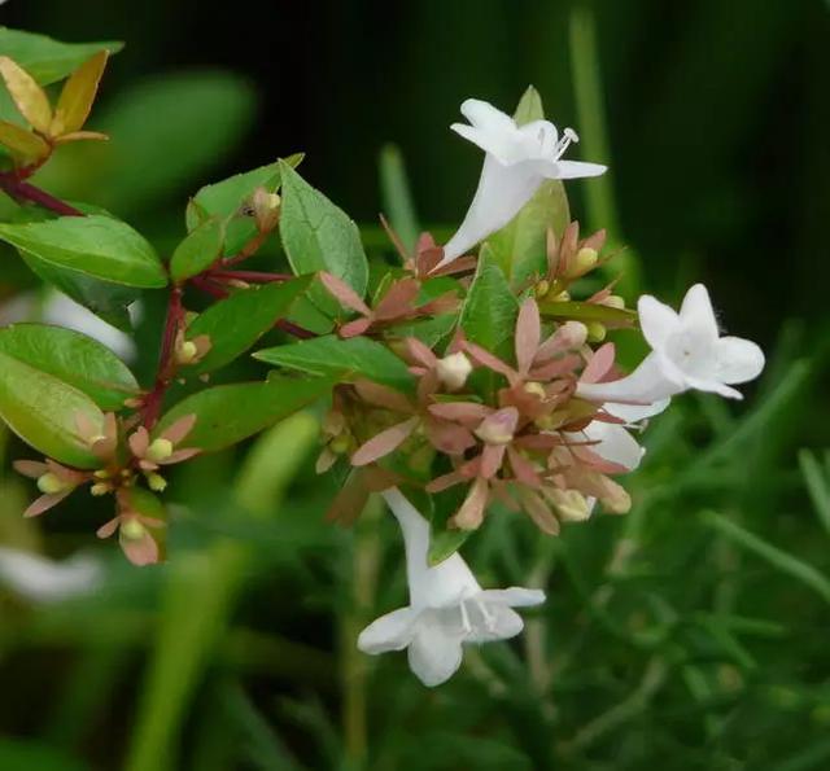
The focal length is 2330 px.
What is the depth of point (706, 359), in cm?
23.0
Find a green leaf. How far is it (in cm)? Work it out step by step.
Position in the image: (531, 218)
Opposite edges: (523, 285), (538, 93)
Size in the image = √((538 - 523)² + (285 - 93)²) = 193 px
True size ≈ 2.0 cm
Depth = focal length × true size / size in the image = 2330 × 2.0 / 193 = 24.1 cm
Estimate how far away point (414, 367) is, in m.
0.226
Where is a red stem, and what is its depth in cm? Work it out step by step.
Position in the image: (165, 359)
Opposite edges: (149, 428), (179, 288)
Size in the image = √((179 - 149)² + (428 - 288)²) = 143 px
True size ≈ 1.5 cm
Depth = focal length × true size / size in the image = 2330 × 1.5 / 143 = 24.4 cm
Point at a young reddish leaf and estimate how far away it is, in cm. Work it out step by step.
Position in the image: (78, 96)
Opposite edges: (57, 135), (103, 51)
Size in the image = √((103 - 57)² + (135 - 51)²) = 96 px
True size ≈ 1.0 cm
Depth = focal length × true size / size in the image = 2330 × 1.0 / 96 = 24.3 cm
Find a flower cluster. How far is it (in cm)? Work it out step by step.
Position in the image: (510, 395)
Opposite edges: (411, 665), (598, 167)
Size in the image = √((598 - 411)² + (665 - 167)²) = 532 px
True size ≈ 5.3 cm
Depth = focal length × true size / size in the image = 2330 × 5.3 / 532 = 23.2 cm
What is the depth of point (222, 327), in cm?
23.5
